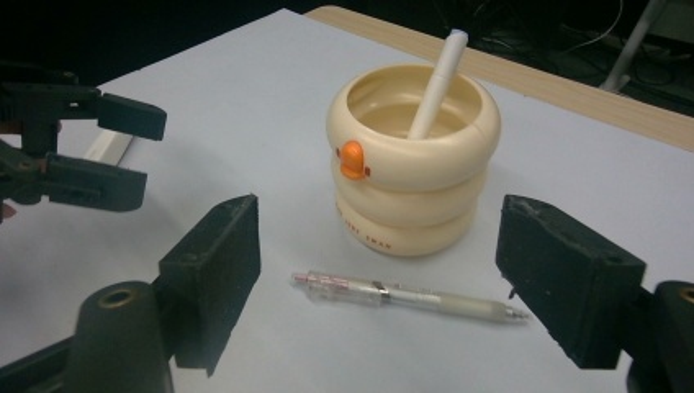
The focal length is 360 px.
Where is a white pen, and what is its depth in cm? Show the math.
Position in the image: (331, 287)
Endpoints: (297, 282), (529, 316)
Size in the image = sqrt((529 - 297)**2 + (316 - 282)**2) = 234 px
Physical size ~ 14.3 cm
Distance = focal length * physical size / size in the image = 360 * 14.3 / 234 = 22.0 cm
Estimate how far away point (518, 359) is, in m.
0.20
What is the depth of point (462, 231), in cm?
23.8
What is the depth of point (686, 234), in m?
0.24
